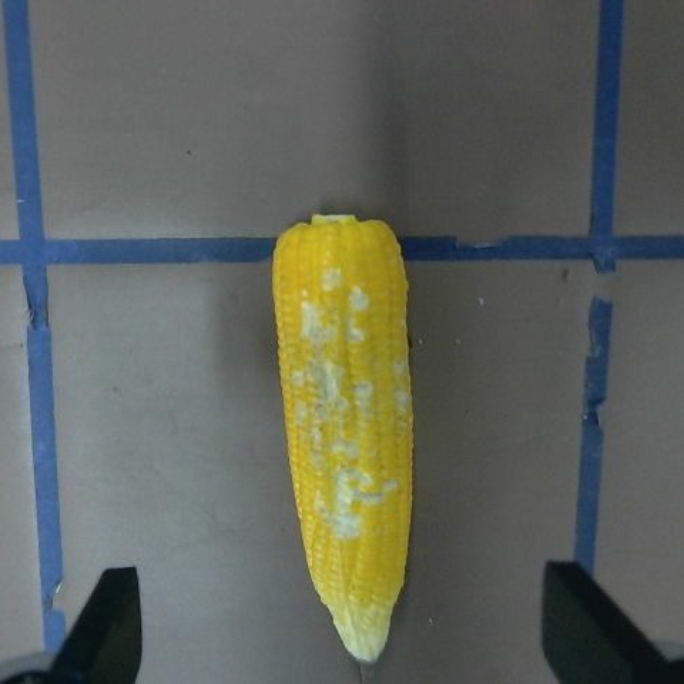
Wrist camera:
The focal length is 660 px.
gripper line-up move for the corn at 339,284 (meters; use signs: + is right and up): (0.006, 0.070)
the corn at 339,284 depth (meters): 0.231
